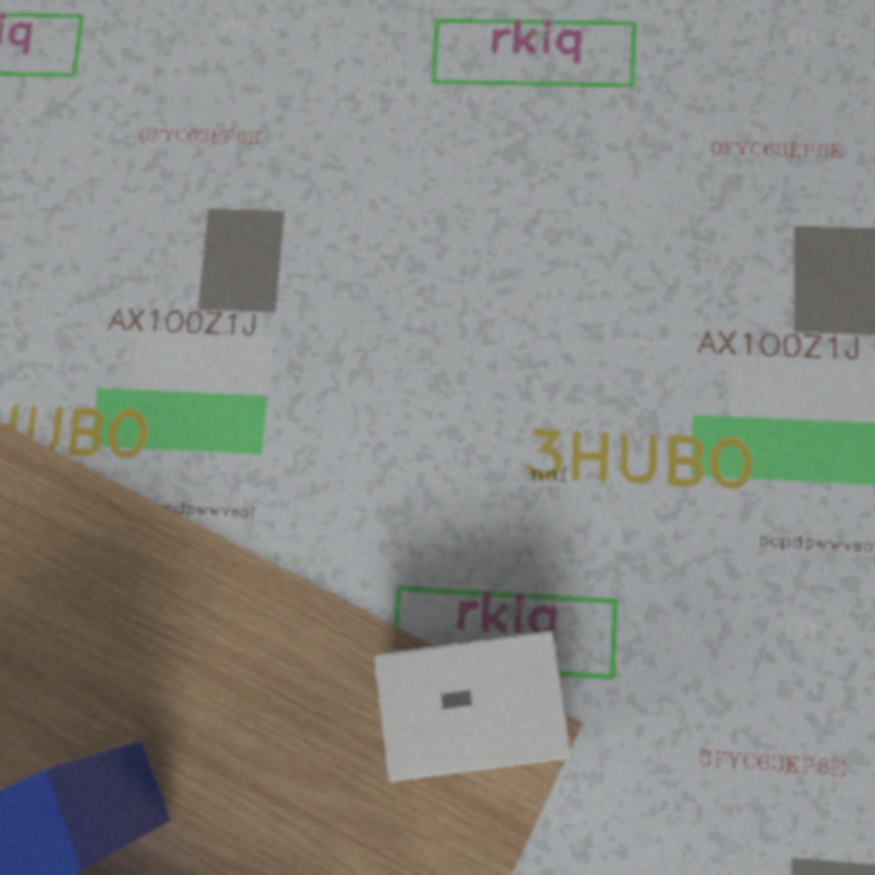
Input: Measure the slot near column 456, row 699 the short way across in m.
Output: Approx. 0.005 m.
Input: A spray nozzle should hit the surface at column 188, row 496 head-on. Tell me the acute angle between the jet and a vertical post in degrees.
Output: Approx. 0°.
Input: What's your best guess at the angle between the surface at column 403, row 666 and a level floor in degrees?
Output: Approx. 0°.
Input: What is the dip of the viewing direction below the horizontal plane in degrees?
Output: Approx. 79°.
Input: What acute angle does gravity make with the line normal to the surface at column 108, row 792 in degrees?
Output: Approx. 90°.
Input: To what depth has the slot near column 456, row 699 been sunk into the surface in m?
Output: Approx. 0.006 m.
